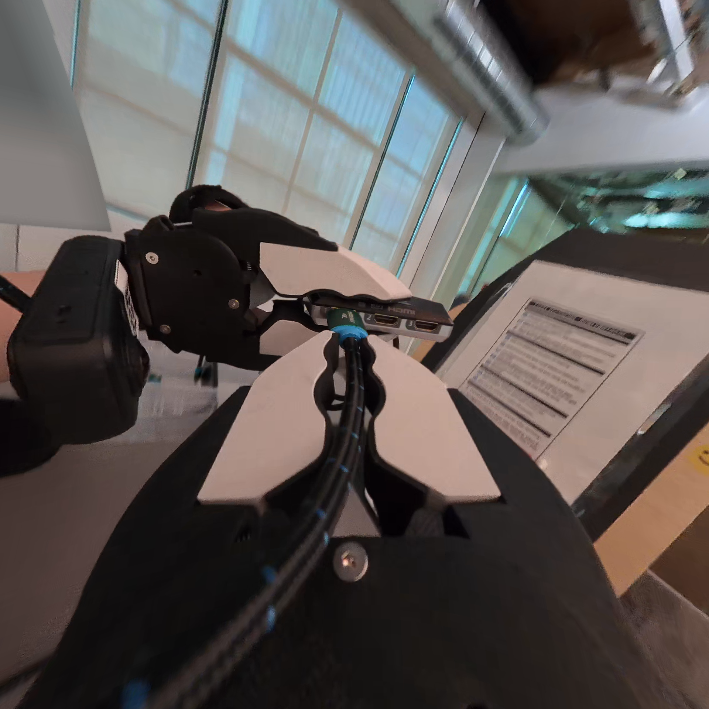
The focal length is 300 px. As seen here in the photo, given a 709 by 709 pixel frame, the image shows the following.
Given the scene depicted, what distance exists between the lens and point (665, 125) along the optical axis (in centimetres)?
203.9

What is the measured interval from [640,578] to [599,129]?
317.2cm

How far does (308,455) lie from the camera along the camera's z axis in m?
0.073

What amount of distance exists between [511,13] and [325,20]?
62.87 inches

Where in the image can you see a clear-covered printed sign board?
(555,368)

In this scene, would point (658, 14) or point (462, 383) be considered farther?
point (658, 14)

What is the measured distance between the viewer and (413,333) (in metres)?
0.187

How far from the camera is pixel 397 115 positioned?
2.868 metres

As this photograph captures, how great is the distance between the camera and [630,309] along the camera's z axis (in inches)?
12.34

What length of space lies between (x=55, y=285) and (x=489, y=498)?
153 millimetres

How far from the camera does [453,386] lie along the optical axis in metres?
0.419

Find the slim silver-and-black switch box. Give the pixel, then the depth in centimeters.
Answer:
[429,311], 18.7 centimeters

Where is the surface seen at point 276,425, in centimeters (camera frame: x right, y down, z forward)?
(-2.1, 1.9, 8.2)

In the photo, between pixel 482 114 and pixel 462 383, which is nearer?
pixel 462 383

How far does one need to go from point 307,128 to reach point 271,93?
0.350 m

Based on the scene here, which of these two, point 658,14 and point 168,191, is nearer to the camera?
point 658,14

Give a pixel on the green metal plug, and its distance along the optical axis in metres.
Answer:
(344, 318), 0.159 metres

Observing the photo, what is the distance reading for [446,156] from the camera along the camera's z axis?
321.0cm

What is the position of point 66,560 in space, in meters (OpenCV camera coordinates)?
(-0.258, 0.184, 0.266)

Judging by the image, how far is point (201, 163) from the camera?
2342 mm
